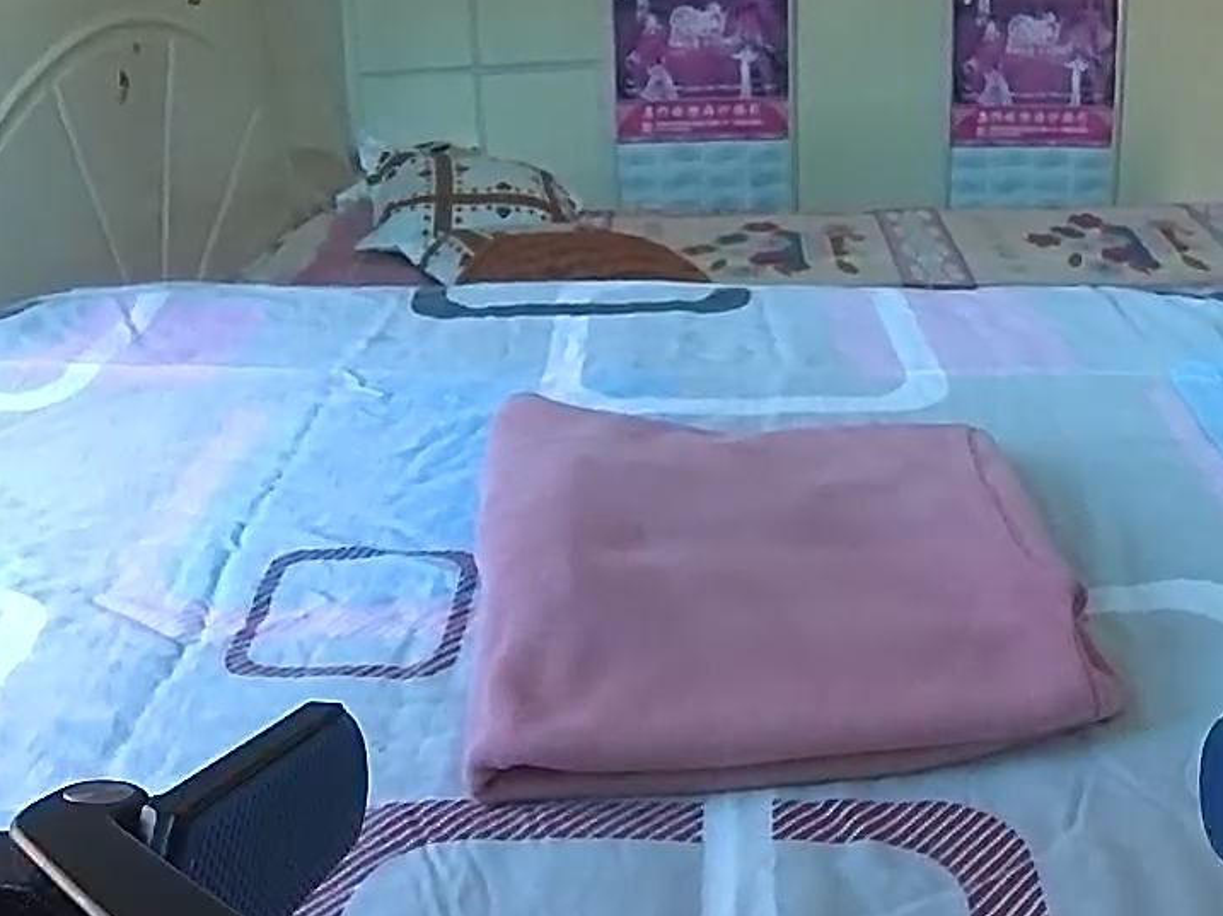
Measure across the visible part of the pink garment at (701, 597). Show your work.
Actual span ≈ 24.5 cm
Endpoints: (476, 597), (1083, 597)
Span in pixels = 1083 − 476 = 607 px
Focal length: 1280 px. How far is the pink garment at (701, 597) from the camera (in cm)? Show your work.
Distance = focal length × actual span ÷ span in pixels = 1280 × 24.5 ÷ 607 = 51.7 cm
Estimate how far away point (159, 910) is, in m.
0.077
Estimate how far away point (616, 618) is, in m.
0.488
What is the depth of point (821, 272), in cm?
206.0
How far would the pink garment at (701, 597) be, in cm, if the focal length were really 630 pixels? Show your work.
Distance = focal length × actual span ÷ span in pixels = 630 × 24.5 ÷ 607 = 25.4 cm
